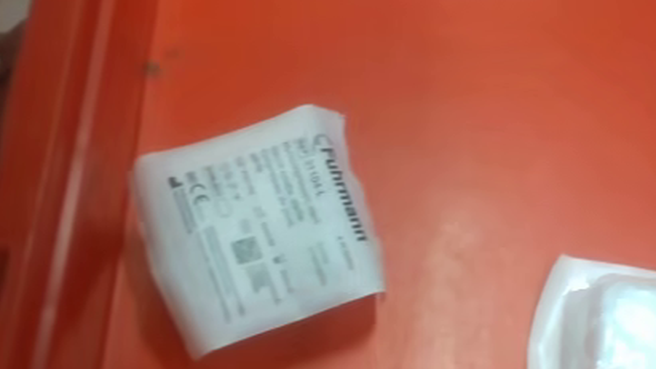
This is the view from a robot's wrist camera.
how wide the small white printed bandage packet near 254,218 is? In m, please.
about 0.073m
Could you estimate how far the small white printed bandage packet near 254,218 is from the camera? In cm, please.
about 31.5cm
